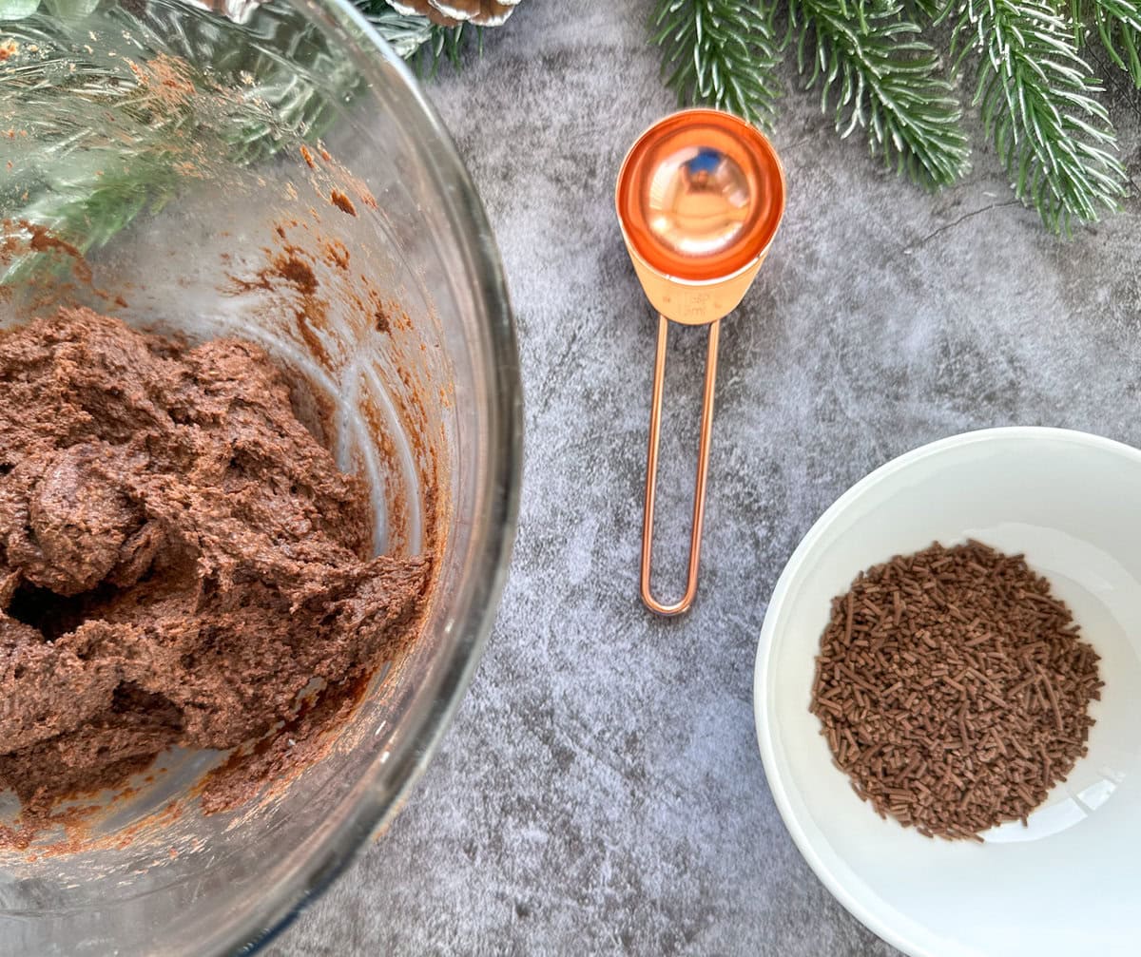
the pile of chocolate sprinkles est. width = 74 mm
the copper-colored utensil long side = 131 mm
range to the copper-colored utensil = 379 mm
